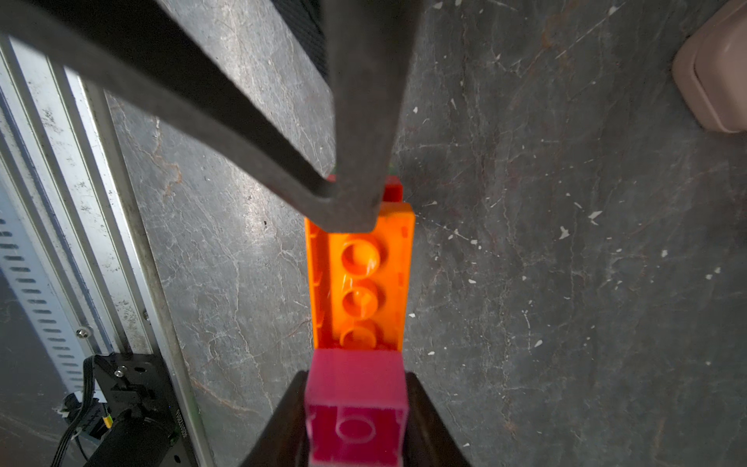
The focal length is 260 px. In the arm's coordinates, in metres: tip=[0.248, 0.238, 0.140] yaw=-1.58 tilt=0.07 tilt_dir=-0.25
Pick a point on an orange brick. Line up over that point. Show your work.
Orange brick: pixel (359, 265)
Going straight down, the gripper lands at: (361, 383)
Error right in the image ≈ -0.001 m
Error up in the image ≈ 0.044 m
Image right, in the arm's axes = (cos(yaw), sin(yaw)) = (cos(-1.58), sin(-1.58)) = (-0.009, -1.000)
Image up, in the arm's axes = (-sin(yaw), cos(yaw)) = (1.000, -0.009)
Move = error right · image right + error up · image up = -0.001 · (-0.009, -1.000) + 0.044 · (1.000, -0.009) = (0.044, 0.001) m
Target = tip + move = (0.248, 0.238) + (0.044, 0.001) = (0.292, 0.239) m
Distance to move = √(0.044² + 0.001²) = 0.044 m
Lined up before the move (within 0.02 m)? 0.044 ≥ 0.02, so no
